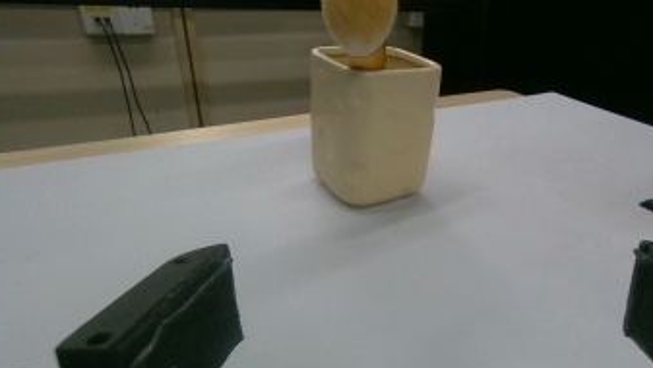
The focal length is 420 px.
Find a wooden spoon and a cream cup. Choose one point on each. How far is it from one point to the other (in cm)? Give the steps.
Wooden spoon: pixel (359, 24), depth ≈ 23.7 cm
Cream cup: pixel (374, 124), depth ≈ 29.9 cm
Difference across the image ≈ 4.2 cm
Depth difference = 29.9 - 23.7 = 6.2 cm
Distance = √(difference across the image² + depth difference²) = √(4.2² + 6.2²) = 7.5 cm
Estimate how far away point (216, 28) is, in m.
1.329
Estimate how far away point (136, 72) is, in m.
1.238
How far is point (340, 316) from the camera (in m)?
0.240
